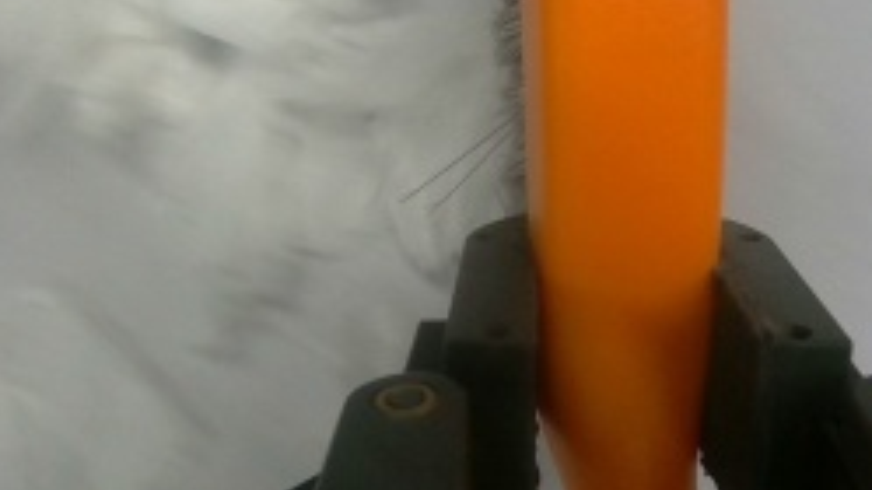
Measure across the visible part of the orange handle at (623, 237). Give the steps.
True span ~ 2.1 cm
Endpoints: (534, 237), (716, 237)
Apparent span = 716 - 534 = 182 px
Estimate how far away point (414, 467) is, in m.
0.062
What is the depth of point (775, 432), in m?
0.076
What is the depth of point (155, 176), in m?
0.170
